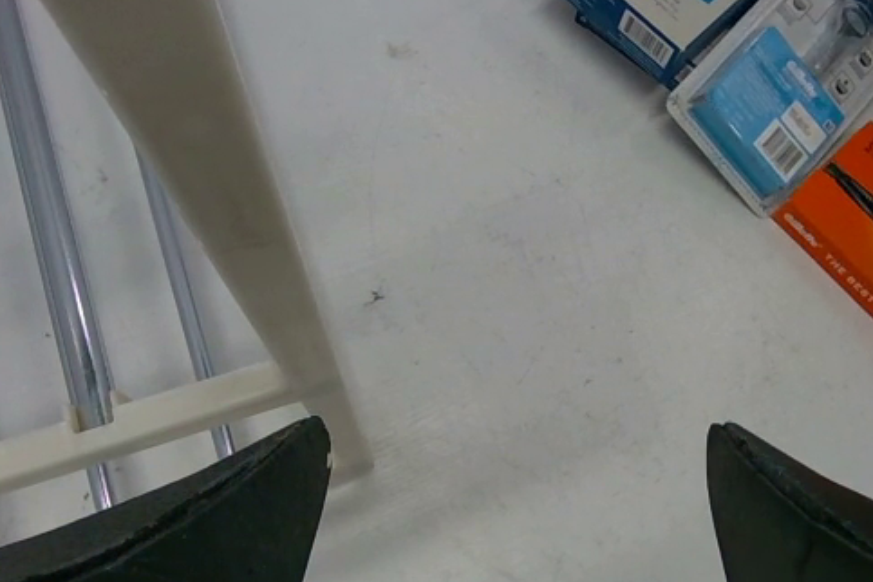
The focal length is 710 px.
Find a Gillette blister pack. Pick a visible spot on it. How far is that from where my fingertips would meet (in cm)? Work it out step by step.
Where the fingertips would meet: pixel (520, 435), depth ~ 14.9 cm
Gillette blister pack: pixel (783, 87), depth ~ 45.9 cm
Ahead = object depth - fingertip depth = 45.9 - 14.9 = 31.0 cm
Right of the fingertips ~ 16.0 cm
Down from the fingertips ~ -19.0 cm
Distance = sqrt(ahead**2 + right**2 + down**2) = sqrt(31.0**2 + 16.0**2 + (-19.0)**2) = 39.7 cm
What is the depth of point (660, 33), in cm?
42.1
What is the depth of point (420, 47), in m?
0.466
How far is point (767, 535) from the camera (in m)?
0.110
